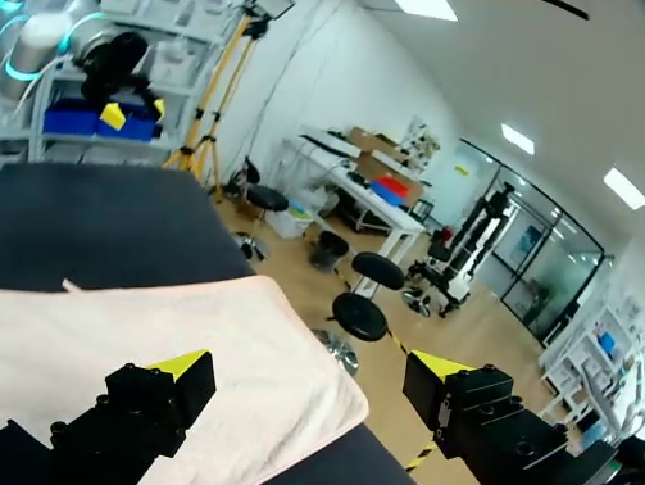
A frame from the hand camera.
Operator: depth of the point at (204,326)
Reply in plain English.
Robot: The distance between the camera and the point at (204,326) comes out to 1.2 ft.
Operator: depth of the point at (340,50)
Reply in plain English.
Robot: The distance between the camera and the point at (340,50) comes out to 6.8 ft.
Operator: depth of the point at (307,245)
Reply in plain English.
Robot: The distance between the camera and the point at (307,245) comes out to 7.5 ft.
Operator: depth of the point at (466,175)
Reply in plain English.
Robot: The distance between the camera and the point at (466,175) comes out to 13.3 ft.
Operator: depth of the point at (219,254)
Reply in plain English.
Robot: The distance between the camera and the point at (219,254) comes out to 1.7 ft.
